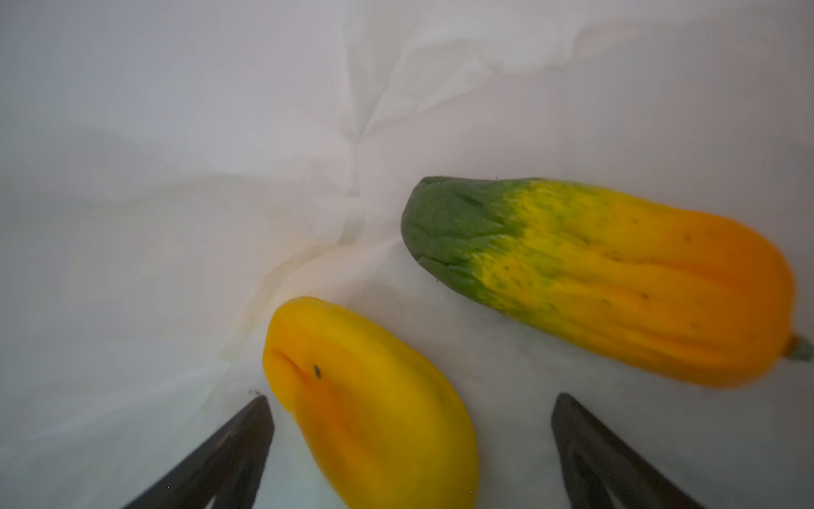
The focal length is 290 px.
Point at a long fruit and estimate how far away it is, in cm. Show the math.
Pixel: (617, 278)
Edge pixels: (586, 348), (624, 193)
Apparent span = sqrt((624 - 586)**2 + (348 - 193)**2) = 160 px
Actual span ~ 4.7 cm
Depth = focal length * actual span / apparent span = 290 * 4.7 / 160 = 8.5 cm
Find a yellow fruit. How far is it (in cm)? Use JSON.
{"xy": [374, 414], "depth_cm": 9.8}
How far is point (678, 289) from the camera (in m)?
0.076
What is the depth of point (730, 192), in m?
0.097
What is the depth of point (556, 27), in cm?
17.9
